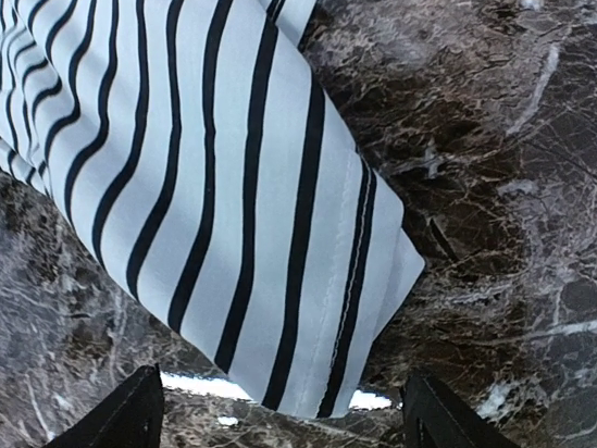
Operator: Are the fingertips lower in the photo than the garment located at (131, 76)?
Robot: yes
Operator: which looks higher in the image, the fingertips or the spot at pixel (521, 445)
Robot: the fingertips
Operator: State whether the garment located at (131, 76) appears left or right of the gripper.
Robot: left
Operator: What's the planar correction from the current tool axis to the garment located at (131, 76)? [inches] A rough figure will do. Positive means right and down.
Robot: [-3, -3]
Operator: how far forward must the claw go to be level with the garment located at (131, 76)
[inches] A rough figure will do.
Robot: 3
